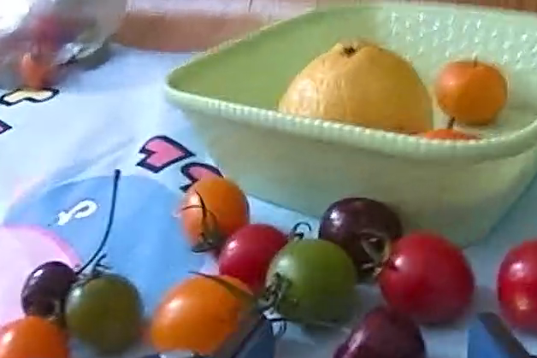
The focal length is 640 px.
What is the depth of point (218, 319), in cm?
17.4
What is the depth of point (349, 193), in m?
0.231
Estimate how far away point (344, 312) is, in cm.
19.5
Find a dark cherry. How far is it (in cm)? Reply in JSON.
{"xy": [48, 283], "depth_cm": 19.7}
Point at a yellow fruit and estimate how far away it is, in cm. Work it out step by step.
Position in the image: (357, 82)
Endpoints: (299, 73), (428, 95)
Apparent span = sqrt((428 - 299)**2 + (95 - 73)**2) = 131 px
Actual span ~ 5.2 cm
Depth = focal length * actual span / apparent span = 640 * 5.2 / 131 = 25.4 cm
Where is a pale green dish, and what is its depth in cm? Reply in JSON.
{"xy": [457, 190], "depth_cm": 20.9}
